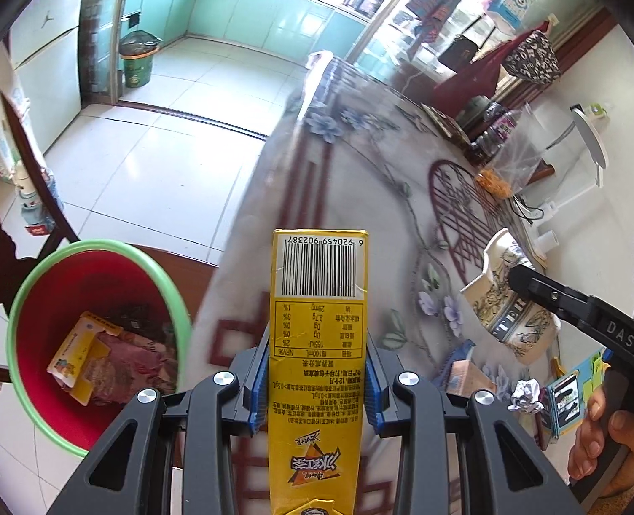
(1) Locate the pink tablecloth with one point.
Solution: There isn't a pink tablecloth in this view.
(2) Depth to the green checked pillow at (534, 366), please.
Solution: I'd need a view that shows the green checked pillow, and this one doesn't.
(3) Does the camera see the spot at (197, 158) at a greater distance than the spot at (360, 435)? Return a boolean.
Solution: True
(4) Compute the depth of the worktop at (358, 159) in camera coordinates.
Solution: 33.4 cm, roughly.
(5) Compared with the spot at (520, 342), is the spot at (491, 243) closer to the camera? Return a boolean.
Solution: False
